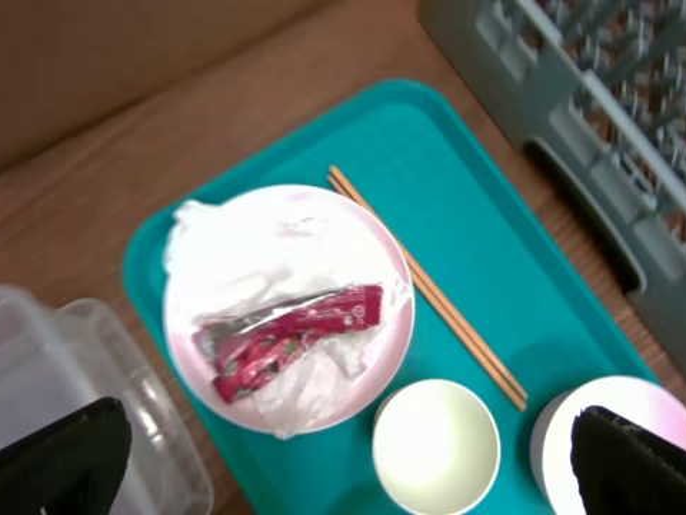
Which edge of the image, right or left, is the gripper closer to than the red wrapper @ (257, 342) is?
a: right
b: left
a: right
With pixel x growing to the right, is the red wrapper's x-coordinate smaller or larger than the gripper's in the camera image?
a: smaller
b: larger
a: smaller
